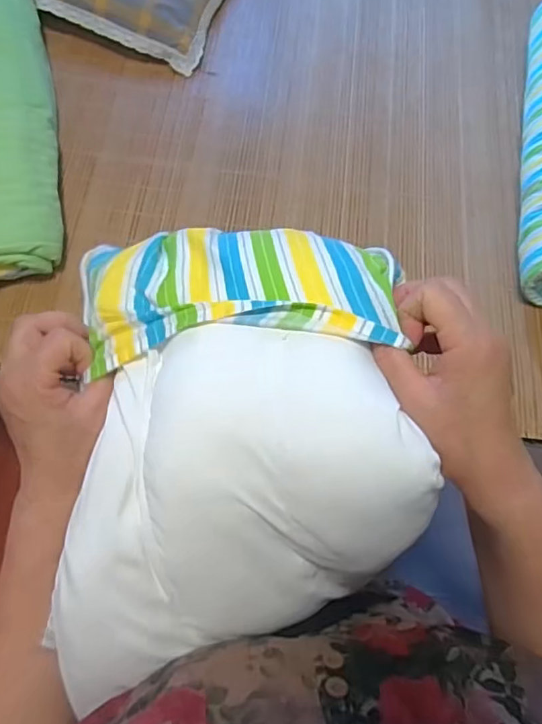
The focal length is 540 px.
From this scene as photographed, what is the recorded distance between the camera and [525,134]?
2.823ft

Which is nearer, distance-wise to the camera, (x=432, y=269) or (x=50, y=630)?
(x=50, y=630)

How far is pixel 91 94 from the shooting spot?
0.843m

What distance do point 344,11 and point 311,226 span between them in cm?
46.5

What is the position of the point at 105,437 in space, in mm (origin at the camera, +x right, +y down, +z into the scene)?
(-105, 47, 338)

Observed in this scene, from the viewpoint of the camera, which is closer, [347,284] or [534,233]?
[347,284]

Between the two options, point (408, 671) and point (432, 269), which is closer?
point (408, 671)

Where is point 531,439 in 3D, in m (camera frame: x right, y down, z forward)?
(0.344, 0.099, 0.739)

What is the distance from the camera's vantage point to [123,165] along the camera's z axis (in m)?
0.817

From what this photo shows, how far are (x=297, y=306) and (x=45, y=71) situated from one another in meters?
0.741

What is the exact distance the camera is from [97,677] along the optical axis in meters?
0.355

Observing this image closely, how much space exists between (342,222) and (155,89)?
0.391m

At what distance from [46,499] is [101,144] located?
2.178 feet

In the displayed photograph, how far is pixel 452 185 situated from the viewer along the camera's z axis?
851 millimetres

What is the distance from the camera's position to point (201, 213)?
79.3cm

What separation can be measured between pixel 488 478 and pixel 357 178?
25.76 inches

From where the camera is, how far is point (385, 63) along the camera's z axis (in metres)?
0.919

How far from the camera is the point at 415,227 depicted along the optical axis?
82.7cm

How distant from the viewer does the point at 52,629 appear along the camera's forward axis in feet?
1.114

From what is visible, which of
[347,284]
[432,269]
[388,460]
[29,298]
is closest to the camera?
[388,460]

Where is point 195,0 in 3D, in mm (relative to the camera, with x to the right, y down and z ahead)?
(-131, -625, 876)

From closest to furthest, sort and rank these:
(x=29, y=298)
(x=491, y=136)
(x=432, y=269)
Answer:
1. (x=29, y=298)
2. (x=432, y=269)
3. (x=491, y=136)

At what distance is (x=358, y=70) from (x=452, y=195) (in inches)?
11.22
